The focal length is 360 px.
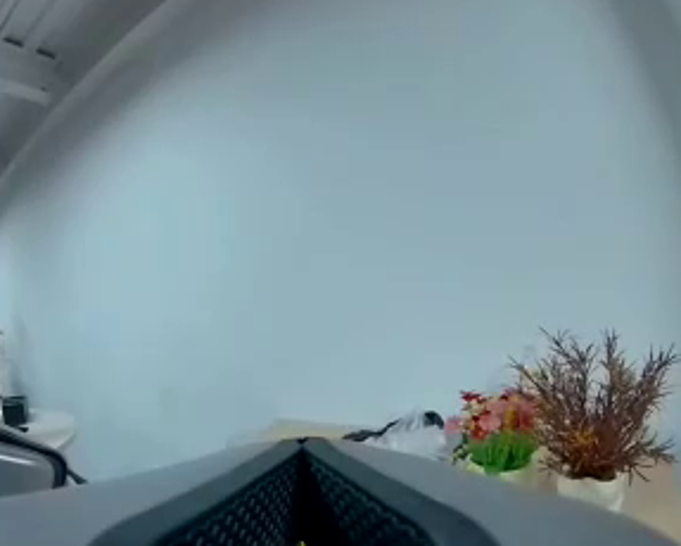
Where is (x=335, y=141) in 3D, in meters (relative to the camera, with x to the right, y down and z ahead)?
(-0.011, -0.407, 1.064)

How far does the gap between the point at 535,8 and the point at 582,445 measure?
1052mm

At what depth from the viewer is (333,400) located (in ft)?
3.467

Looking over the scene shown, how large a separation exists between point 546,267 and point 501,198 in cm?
20.2

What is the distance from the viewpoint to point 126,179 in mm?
1587

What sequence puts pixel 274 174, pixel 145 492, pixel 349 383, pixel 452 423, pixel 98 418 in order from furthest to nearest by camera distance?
pixel 98 418
pixel 274 174
pixel 349 383
pixel 452 423
pixel 145 492

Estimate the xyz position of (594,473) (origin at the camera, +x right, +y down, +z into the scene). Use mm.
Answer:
(350, 273, 403)

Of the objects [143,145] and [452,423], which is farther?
[143,145]

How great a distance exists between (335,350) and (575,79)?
3.249 ft

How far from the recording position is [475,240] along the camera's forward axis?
884 mm

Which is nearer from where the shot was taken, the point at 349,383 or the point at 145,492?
the point at 145,492

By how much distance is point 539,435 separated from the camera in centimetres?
48.0

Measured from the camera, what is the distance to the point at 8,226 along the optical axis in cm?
257.5

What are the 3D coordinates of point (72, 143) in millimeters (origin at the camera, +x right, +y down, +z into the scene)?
(-1780, -867, 1931)

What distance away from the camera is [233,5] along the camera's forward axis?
1279 millimetres

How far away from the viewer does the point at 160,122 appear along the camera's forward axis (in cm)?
147.3

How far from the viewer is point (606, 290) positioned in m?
0.745

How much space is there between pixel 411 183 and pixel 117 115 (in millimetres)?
1711

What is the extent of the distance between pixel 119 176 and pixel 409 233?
1.536 meters

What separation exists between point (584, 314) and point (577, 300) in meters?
0.038

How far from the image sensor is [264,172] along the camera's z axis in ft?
3.892

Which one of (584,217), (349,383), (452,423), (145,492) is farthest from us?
(349,383)

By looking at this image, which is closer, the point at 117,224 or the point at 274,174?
the point at 274,174
